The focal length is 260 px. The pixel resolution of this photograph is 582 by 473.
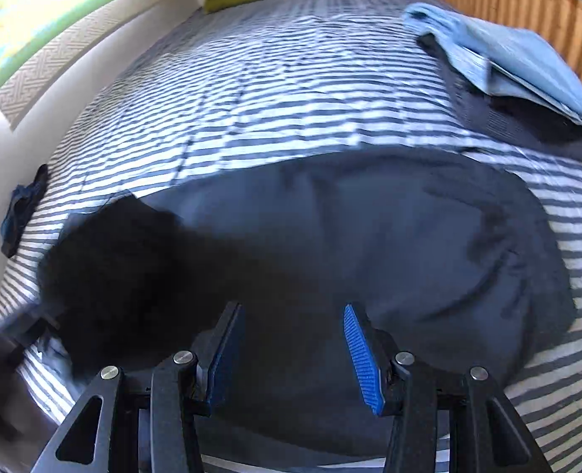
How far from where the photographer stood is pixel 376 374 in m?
0.068

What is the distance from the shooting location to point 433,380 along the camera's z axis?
6.0cm

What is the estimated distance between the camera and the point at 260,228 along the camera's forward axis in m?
0.213

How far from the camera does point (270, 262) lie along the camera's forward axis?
19.8 cm

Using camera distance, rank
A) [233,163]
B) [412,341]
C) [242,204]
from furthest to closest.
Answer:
[233,163], [242,204], [412,341]

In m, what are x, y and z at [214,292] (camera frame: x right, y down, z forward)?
(-0.060, 0.044, 0.195)

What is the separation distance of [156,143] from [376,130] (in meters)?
0.313

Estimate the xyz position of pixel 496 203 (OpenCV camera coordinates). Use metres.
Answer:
(0.171, -0.028, 0.165)

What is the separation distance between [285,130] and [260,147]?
36 mm

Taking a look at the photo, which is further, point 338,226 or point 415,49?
point 415,49

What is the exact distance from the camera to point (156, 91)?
0.461 metres

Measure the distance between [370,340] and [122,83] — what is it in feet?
3.194

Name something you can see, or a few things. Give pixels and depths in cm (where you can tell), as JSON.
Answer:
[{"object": "dark blue pants", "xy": [376, 240], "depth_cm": 18.1}, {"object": "light blue folded garment", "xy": [514, 56]}, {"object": "striped bed", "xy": [249, 89], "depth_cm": 34.7}]

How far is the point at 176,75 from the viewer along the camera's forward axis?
47.2 centimetres

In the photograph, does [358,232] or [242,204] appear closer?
[358,232]

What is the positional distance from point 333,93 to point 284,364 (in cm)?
30.8

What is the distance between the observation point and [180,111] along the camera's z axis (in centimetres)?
37.3

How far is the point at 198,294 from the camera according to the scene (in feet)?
0.645
